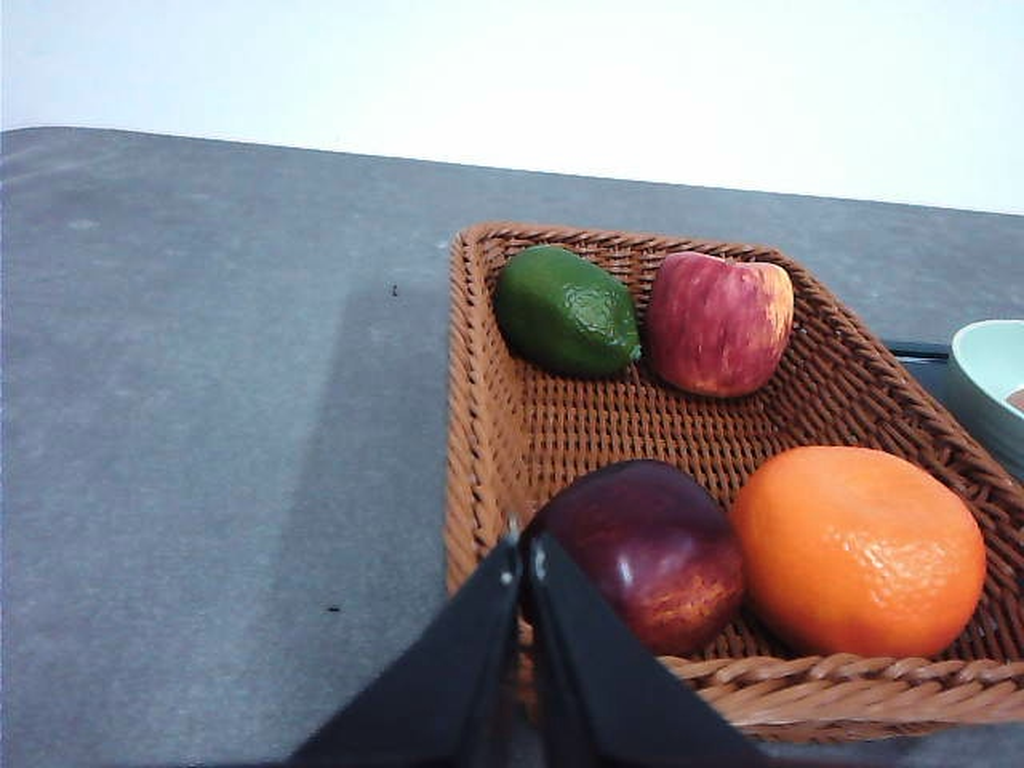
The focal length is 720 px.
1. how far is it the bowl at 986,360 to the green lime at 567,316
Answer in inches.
8.7 inches
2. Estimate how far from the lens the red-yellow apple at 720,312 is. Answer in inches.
13.2 inches
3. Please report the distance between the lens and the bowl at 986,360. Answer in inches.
14.9 inches
